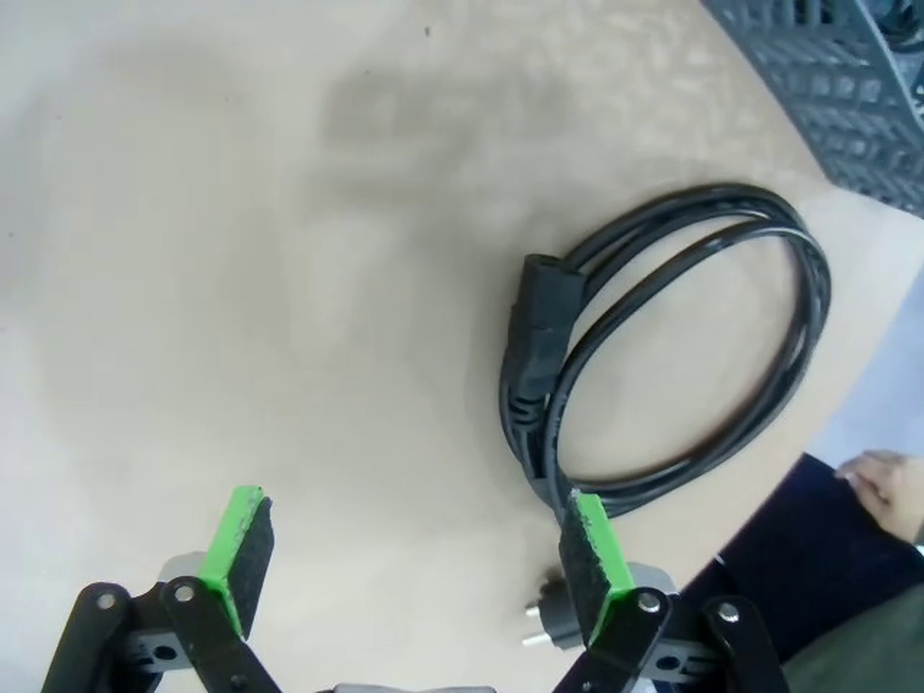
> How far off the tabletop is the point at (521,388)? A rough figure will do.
0.02 m
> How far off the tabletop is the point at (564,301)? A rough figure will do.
0.03 m
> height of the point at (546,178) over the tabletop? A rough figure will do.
0.00 m
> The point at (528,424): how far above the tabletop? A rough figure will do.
0.02 m
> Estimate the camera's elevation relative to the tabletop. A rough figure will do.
0.17 m
